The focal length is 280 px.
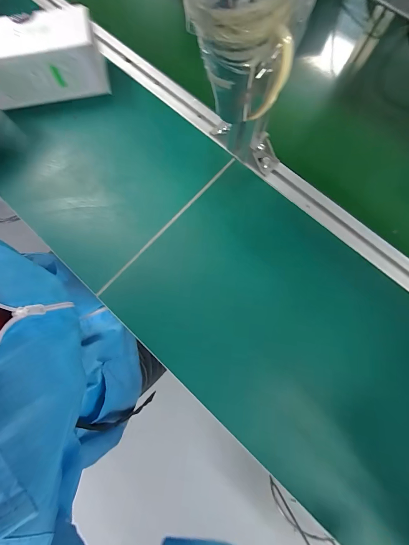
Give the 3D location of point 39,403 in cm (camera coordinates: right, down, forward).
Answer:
(-13.8, 10.7, 23.0)

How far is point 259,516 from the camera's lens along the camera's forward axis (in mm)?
1020

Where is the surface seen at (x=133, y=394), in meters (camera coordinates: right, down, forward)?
(-0.134, 0.221, 0.519)

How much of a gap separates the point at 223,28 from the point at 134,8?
1.402m

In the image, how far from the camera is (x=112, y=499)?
1091 mm

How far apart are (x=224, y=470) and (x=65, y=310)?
1.176m

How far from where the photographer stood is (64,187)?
1.350 ft

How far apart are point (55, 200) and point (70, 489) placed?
374 millimetres

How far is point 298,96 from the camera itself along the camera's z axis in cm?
55.7

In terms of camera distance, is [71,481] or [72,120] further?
[72,120]

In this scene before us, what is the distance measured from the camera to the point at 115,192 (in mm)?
419

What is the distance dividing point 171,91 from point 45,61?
193 mm

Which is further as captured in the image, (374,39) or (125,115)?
(374,39)

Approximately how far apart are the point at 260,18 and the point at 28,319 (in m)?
0.306

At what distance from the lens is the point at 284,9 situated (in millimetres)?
175

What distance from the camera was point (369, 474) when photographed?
366 millimetres

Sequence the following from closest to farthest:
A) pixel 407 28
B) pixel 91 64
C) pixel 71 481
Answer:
pixel 71 481 < pixel 91 64 < pixel 407 28

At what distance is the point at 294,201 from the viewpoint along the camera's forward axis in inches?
16.64

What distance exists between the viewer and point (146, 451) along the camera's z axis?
1.287 metres

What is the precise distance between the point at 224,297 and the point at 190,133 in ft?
0.914

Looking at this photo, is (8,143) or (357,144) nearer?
(8,143)

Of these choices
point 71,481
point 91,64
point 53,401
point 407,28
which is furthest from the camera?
point 407,28

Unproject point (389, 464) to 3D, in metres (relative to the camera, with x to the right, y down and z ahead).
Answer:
(0.226, 0.235, 0.371)
